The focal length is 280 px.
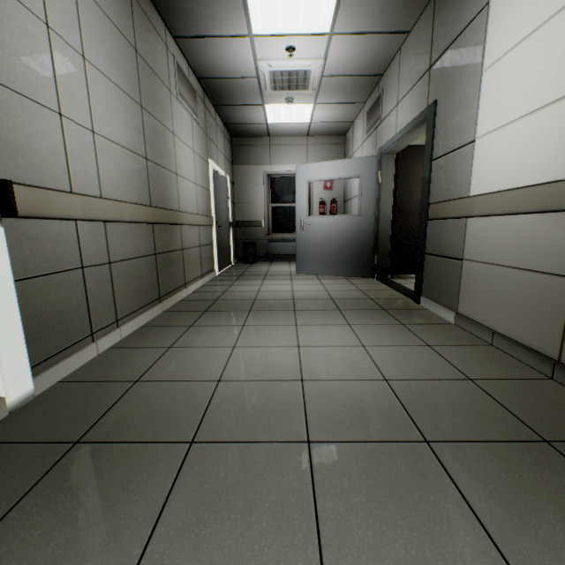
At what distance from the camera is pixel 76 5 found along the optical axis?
6.34 feet

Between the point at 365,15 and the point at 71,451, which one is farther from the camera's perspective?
the point at 365,15

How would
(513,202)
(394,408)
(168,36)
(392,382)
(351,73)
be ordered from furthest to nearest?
(351,73), (168,36), (513,202), (392,382), (394,408)

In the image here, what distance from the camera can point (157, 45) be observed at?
3166mm

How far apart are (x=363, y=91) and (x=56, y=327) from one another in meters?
5.69

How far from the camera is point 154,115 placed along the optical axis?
10.1 feet

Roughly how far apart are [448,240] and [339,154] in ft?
18.5

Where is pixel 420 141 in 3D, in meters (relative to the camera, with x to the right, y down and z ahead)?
(3.65, -3.72, 7.46)

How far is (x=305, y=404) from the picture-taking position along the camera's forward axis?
146cm

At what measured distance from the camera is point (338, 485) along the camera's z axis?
100 cm

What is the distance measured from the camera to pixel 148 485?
101cm

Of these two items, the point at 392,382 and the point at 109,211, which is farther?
the point at 109,211

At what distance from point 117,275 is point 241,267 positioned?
441cm

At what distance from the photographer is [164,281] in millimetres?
3289

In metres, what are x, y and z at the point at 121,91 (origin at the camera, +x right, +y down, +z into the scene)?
(-1.40, -1.66, 2.46)

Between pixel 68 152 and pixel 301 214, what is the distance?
3.93 metres

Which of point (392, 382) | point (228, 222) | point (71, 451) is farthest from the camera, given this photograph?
point (228, 222)

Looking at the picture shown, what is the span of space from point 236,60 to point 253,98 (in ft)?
3.98

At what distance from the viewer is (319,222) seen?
5207mm

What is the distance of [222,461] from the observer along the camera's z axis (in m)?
1.11

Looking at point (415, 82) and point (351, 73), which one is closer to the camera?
point (415, 82)

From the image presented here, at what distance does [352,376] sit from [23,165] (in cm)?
221

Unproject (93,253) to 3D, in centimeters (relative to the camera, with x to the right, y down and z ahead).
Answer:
(-139, -21, 207)
